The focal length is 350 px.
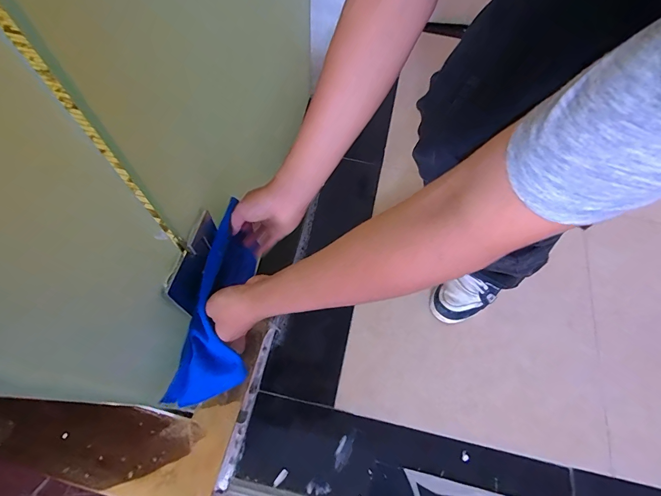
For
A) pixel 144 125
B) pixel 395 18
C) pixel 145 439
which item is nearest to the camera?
pixel 395 18

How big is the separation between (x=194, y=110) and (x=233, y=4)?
15.2 cm

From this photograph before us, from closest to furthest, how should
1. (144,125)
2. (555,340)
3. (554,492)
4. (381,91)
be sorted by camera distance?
(381,91)
(144,125)
(554,492)
(555,340)

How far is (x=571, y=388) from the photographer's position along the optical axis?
2.361 ft

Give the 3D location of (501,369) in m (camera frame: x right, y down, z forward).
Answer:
(0.353, 0.251, 0.718)

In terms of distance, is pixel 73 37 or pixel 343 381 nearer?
pixel 73 37

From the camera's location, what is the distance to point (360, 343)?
0.71 metres

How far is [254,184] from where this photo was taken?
2.159 ft

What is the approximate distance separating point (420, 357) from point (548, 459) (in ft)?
0.93

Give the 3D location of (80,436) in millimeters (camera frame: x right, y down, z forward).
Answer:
(-376, 284, 524)

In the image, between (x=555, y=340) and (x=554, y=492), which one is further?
(x=555, y=340)

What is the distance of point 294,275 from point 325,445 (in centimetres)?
44.5

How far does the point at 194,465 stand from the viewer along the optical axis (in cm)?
50.9

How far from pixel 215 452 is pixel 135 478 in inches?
4.47

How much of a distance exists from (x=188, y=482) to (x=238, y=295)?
0.32m

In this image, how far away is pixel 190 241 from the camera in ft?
1.32

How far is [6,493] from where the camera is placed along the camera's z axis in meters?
0.58

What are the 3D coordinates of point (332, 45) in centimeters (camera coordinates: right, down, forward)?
(0.2, -21.0, 36.0)

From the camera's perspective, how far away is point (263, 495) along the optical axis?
1.953ft

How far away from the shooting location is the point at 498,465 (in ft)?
2.09

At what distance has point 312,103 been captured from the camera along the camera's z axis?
39.1 centimetres

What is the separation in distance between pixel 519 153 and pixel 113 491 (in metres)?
0.65

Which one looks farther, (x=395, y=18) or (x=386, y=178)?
(x=386, y=178)
